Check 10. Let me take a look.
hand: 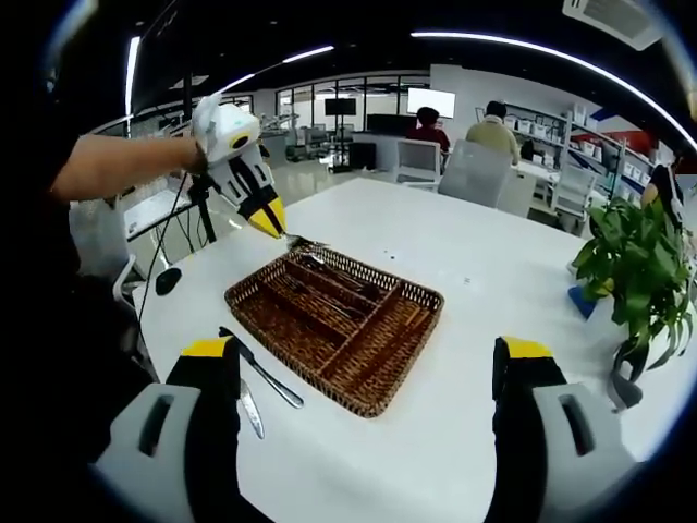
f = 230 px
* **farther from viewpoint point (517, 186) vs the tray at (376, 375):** point (517, 186)
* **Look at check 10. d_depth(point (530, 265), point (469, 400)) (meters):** 0.315
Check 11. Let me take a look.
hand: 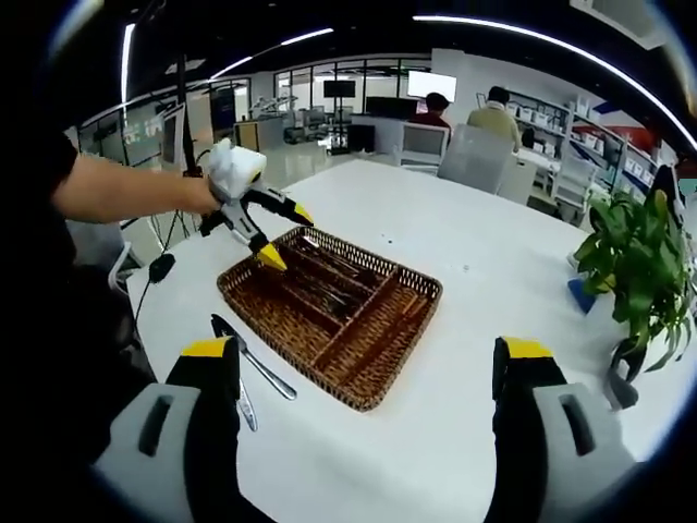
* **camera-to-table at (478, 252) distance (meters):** 0.582
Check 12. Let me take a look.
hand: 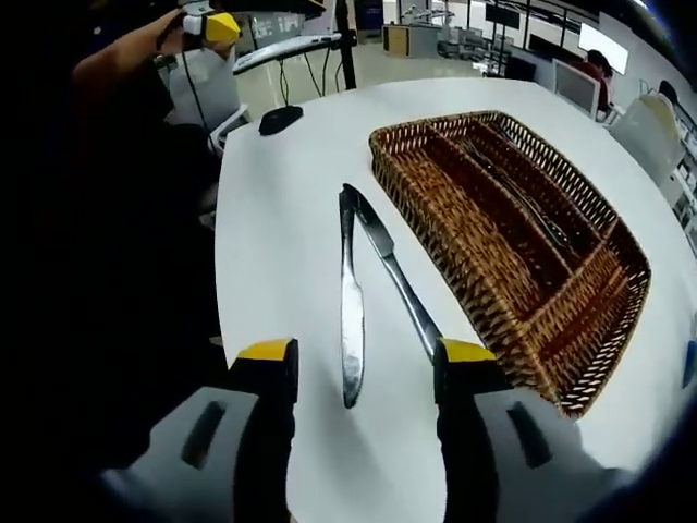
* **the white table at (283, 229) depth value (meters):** 0.248
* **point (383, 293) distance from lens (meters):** 0.196
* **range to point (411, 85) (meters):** 0.509
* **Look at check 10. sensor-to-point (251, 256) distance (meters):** 0.607
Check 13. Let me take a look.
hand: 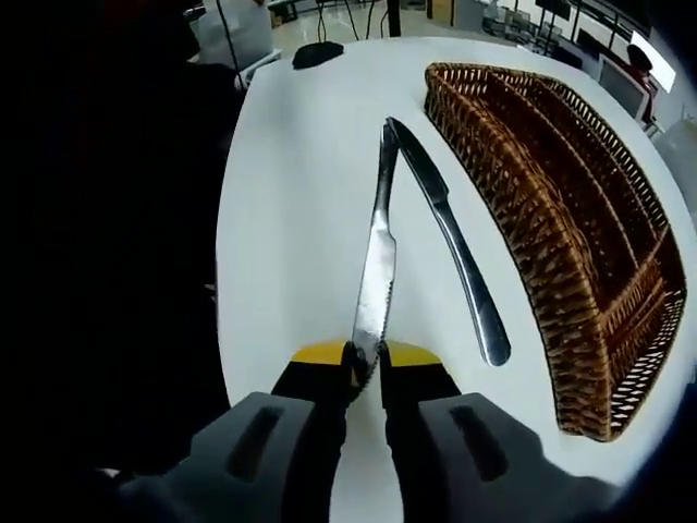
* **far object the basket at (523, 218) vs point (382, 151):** point (382, 151)
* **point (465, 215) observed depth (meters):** 0.157
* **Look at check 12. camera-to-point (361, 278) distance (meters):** 0.206
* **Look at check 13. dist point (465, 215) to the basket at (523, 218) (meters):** 0.046
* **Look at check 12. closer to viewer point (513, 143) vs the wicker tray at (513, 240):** wicker tray at (513, 240)
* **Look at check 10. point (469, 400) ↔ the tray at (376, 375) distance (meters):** 0.159
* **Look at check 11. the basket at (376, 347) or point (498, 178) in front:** basket at (376, 347)
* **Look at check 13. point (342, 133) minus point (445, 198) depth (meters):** 0.044
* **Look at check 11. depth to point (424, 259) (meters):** 0.547
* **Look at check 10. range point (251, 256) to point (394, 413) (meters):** 0.540
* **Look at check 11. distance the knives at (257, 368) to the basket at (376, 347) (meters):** 0.195
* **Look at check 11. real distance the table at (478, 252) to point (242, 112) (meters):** 6.767
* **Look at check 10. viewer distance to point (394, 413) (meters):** 0.264
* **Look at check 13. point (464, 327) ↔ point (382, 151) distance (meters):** 0.154
